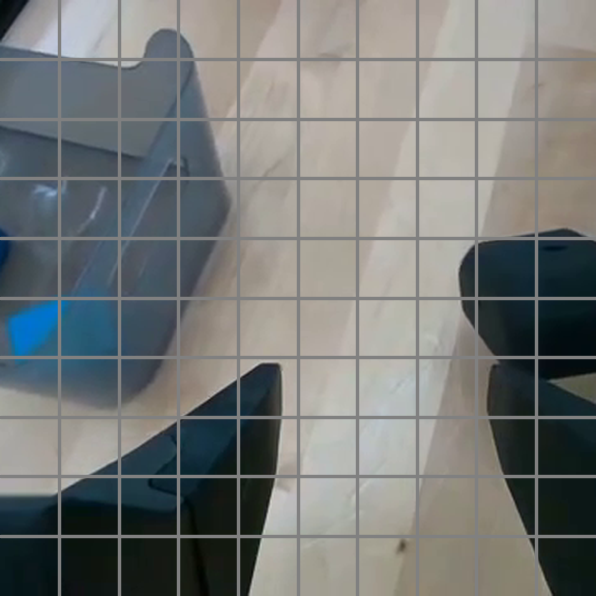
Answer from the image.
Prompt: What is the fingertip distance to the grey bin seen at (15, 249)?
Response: 228 mm

